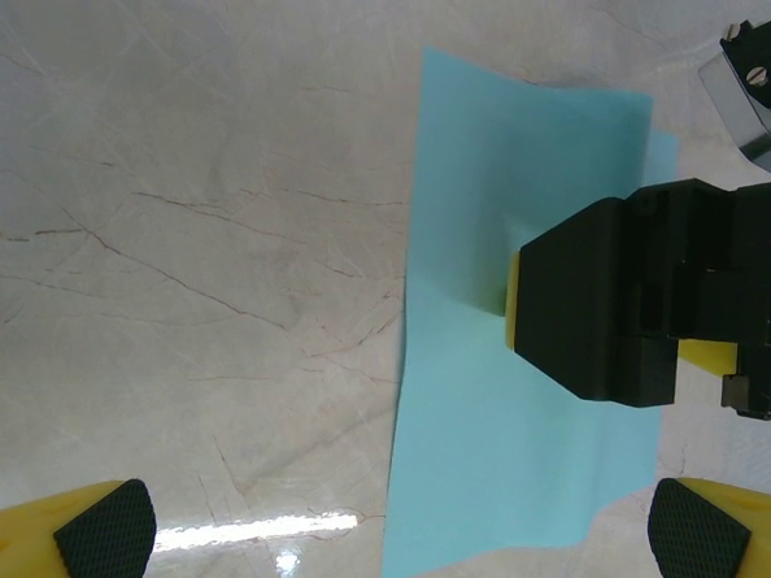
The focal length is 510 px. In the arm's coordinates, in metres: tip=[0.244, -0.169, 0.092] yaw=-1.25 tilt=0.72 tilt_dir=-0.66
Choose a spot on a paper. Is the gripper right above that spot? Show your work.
Paper: at (504, 461)
Spot straight below the gripper: (248, 415)
Gap right in the image ≈ 0.111 m
Gap up in the image ≈ -0.039 m
Image right, in the arm's axes = (cos(yaw), sin(yaw)) = (cos(-1.25), sin(-1.25)) = (0.315, -0.949)
Image up, in the arm's axes = (-sin(yaw), cos(yaw)) = (0.949, 0.315)
Move = gap right · image right + gap up · image up = 0.111 · (0.315, -0.949) + (-0.039) · (0.949, 0.315) = (-0.002, -0.118) m
Goal = tip + move = (0.244, -0.169) + (-0.002, -0.118) = (0.242, -0.287) m
Length of the move = √((-0.002)² + (-0.118)²) = 0.118 m
Lined up (within 0.02 m)? 0.118 ≥ 0.02, so no
